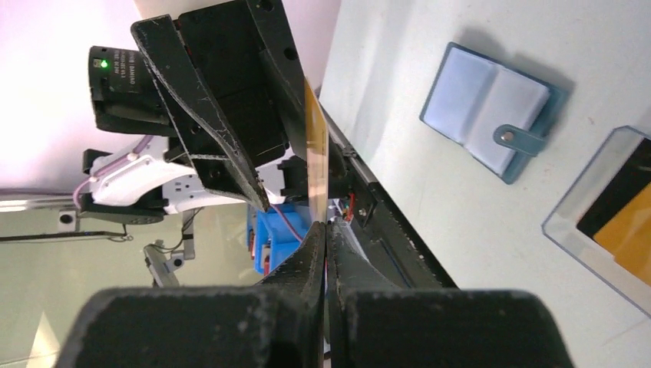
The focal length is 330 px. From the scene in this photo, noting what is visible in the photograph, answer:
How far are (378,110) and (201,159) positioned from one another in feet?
1.38

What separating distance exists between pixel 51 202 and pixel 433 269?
87.8 cm

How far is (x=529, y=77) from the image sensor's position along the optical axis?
313mm

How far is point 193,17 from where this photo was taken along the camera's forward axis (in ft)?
0.62

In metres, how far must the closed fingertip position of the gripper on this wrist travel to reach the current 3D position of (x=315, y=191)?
0.01

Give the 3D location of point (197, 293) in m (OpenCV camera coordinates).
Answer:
(-0.013, 0.011, 0.034)

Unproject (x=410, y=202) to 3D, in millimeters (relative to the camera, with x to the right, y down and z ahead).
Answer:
(125, 25, 504)

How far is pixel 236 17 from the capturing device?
0.645 ft

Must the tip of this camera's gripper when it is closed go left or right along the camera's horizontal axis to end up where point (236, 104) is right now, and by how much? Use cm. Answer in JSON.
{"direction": "left", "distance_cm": 5.8}

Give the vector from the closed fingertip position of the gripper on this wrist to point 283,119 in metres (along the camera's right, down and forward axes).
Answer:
(-0.028, -0.060, 0.066)

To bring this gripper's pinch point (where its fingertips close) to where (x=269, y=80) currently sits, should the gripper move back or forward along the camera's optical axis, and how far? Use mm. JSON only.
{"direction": "forward", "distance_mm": 55}

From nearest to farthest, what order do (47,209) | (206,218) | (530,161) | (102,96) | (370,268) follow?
(370,268)
(102,96)
(530,161)
(47,209)
(206,218)

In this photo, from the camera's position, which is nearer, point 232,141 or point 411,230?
point 232,141

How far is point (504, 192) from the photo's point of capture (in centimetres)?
35.6

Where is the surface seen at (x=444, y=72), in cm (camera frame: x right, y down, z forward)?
(14.1, -13.7, 39.7)

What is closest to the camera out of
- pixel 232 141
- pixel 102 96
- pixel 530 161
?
pixel 232 141

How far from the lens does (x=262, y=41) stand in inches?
7.59

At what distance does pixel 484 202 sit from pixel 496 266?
0.07 metres

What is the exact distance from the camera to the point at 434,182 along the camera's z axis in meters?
0.46

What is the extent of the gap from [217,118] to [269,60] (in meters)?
0.05

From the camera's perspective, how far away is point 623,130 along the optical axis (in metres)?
0.26

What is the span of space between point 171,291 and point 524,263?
382mm

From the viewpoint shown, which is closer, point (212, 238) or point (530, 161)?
point (530, 161)

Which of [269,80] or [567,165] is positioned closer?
[269,80]

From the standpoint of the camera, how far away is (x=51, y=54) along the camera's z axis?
0.61 m

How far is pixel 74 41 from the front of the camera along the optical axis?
1.986 feet

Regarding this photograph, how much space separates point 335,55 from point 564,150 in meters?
0.52
